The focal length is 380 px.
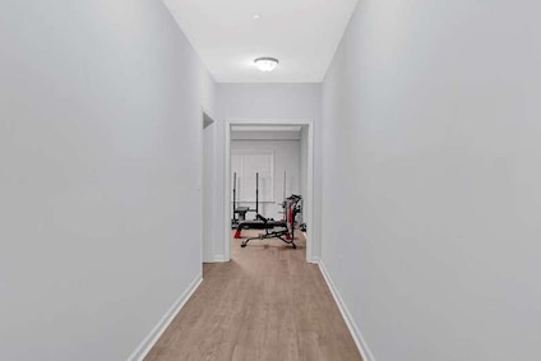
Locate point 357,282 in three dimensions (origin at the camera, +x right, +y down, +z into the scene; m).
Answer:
(0.68, 0.79, 2.94)

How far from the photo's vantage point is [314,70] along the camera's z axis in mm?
4912

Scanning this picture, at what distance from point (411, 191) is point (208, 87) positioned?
3720 millimetres

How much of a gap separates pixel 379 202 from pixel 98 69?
69.7 inches

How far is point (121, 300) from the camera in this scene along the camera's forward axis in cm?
230

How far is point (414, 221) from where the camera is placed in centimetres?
175

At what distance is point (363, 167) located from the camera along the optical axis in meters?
2.83

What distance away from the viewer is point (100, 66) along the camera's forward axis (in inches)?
79.6

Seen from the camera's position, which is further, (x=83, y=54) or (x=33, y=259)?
(x=83, y=54)

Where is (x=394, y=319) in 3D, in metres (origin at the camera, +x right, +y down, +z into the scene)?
(0.66, 0.74, 2.00)

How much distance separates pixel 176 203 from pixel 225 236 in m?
2.11

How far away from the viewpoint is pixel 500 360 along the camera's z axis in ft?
3.43

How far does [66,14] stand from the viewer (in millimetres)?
1695

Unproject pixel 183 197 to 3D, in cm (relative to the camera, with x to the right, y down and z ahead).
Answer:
(-87, 17, 379)

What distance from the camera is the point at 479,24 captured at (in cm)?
119

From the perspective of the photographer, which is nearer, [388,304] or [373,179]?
[388,304]

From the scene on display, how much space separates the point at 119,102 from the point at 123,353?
1522 mm

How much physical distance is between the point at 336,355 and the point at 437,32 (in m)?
2.18

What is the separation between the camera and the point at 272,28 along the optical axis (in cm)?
358

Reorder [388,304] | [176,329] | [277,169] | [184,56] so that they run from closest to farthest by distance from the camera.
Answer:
[388,304]
[176,329]
[184,56]
[277,169]

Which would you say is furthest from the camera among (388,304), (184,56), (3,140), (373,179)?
(184,56)

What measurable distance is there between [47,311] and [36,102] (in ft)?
2.78

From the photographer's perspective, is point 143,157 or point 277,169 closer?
point 143,157
